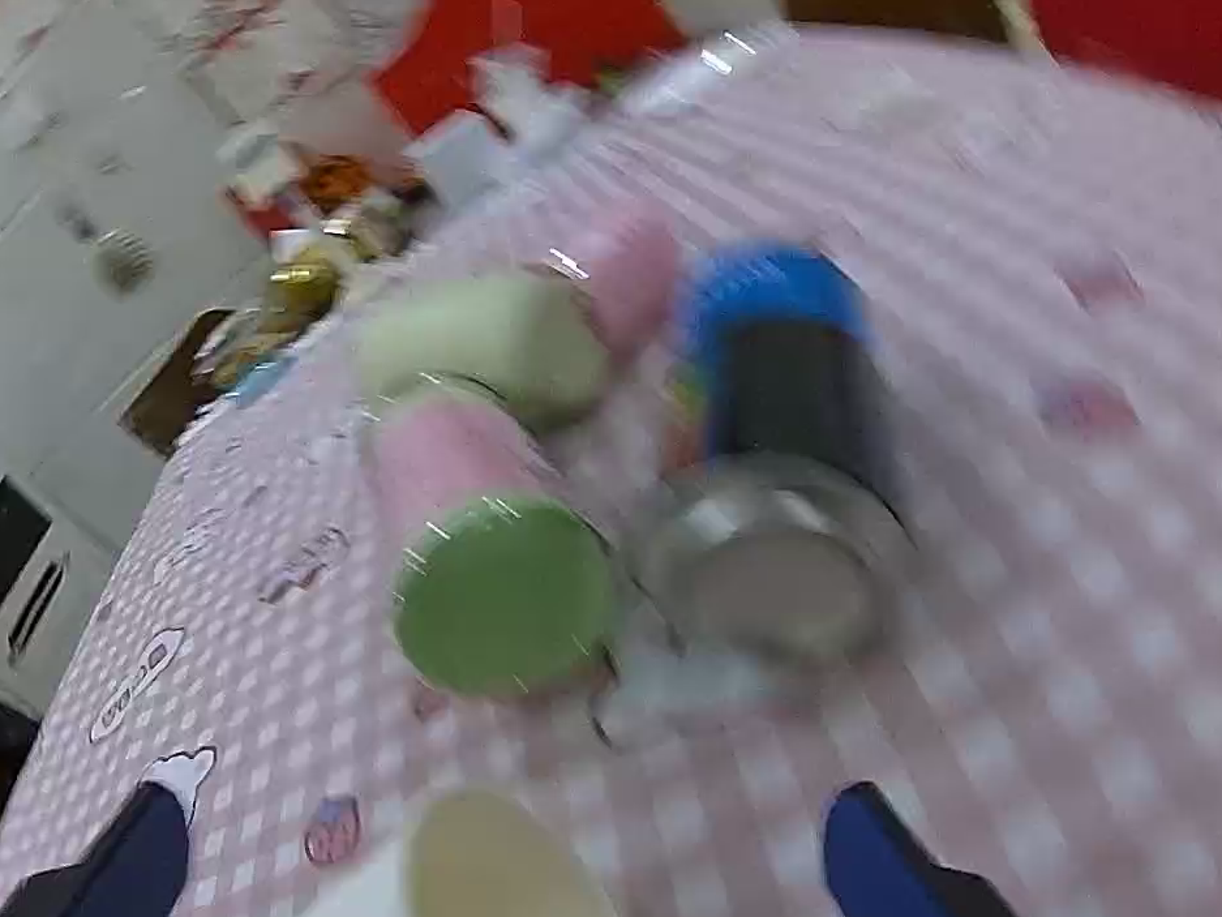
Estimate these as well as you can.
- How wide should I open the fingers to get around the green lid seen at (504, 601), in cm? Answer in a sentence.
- That'd be about 6cm.
